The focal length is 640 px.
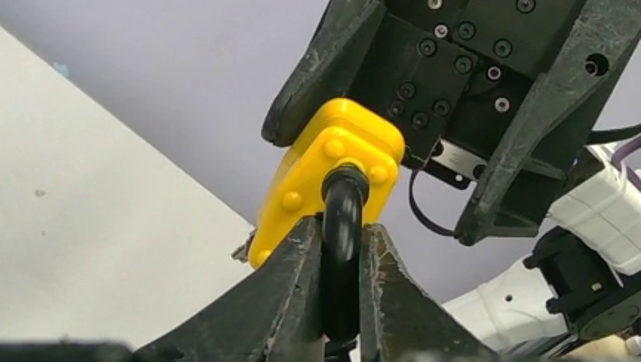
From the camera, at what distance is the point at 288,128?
0.18 metres

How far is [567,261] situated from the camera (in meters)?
0.55

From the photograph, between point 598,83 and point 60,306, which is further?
point 60,306

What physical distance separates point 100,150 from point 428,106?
65.3 centimetres

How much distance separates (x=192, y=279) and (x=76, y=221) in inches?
5.63

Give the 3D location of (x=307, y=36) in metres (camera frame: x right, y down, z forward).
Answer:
(-0.014, -0.181, 0.801)

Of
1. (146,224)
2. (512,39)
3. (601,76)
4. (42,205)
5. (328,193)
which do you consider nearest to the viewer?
(328,193)

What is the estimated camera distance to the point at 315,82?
0.18m

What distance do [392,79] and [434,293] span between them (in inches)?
28.51

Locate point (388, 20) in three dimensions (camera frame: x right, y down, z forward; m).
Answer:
(0.025, -0.060, 0.236)

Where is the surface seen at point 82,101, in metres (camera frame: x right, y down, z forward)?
(-0.305, -0.103, 0.847)

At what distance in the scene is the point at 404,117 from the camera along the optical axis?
23.9 centimetres

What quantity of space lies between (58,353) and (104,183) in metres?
0.78

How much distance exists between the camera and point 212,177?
92.7 centimetres

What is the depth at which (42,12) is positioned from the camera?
88.0cm

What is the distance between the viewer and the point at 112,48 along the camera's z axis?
0.88m

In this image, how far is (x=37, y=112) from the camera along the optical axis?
787 mm

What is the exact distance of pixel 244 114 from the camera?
873mm

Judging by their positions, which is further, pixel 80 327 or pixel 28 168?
pixel 28 168

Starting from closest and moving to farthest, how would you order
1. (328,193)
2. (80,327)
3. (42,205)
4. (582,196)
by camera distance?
(328,193), (582,196), (80,327), (42,205)

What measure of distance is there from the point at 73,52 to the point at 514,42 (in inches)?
31.17

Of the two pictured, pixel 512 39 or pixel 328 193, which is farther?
pixel 512 39

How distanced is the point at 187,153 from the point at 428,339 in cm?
86.5
